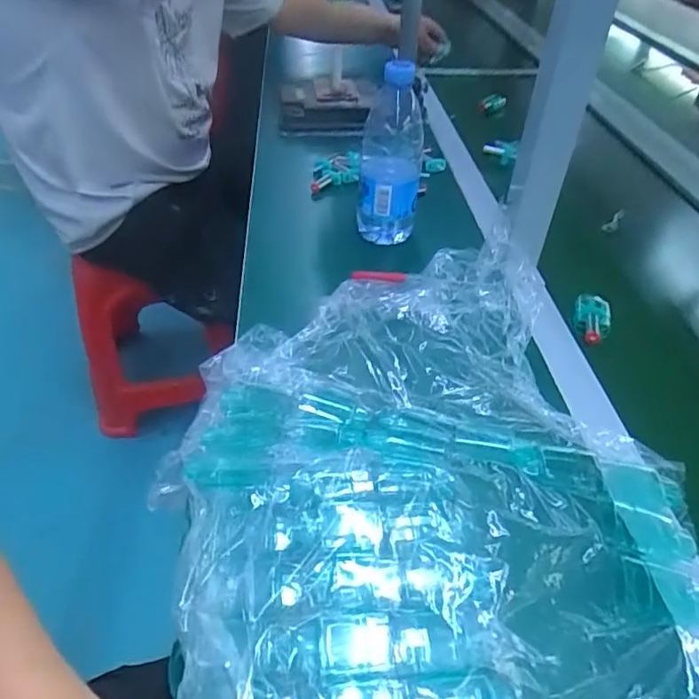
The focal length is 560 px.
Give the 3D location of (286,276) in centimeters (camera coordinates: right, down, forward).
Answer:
(-11.4, -13.4, 103.3)

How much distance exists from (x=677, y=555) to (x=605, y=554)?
52 mm

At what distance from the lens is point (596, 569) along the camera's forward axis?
1.235 ft

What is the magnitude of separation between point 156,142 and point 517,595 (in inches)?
34.90

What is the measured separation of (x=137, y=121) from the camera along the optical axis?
0.915 meters

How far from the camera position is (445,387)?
496mm

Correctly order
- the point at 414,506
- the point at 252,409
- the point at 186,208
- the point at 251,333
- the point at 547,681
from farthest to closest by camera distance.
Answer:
the point at 186,208
the point at 251,333
the point at 252,409
the point at 414,506
the point at 547,681

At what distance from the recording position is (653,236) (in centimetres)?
166.5

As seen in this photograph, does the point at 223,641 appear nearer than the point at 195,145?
Yes

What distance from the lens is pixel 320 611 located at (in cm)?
35.0

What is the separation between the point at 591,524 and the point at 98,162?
901 millimetres

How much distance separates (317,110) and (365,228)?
345 millimetres

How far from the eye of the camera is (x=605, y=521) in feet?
1.315

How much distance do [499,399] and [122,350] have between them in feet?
4.738

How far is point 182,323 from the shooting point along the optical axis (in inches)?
60.03

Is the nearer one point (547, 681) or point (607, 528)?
point (547, 681)

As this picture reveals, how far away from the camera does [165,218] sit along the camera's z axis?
3.325ft

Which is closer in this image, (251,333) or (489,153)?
(251,333)

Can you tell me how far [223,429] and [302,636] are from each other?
6.52 inches

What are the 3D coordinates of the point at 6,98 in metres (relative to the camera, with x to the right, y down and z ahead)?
(-0.526, -0.386, 0.867)

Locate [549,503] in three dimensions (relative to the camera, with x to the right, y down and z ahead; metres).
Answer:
(0.145, 0.111, 0.408)

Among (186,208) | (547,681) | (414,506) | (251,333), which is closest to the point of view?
(547,681)

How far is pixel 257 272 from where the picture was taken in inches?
41.39
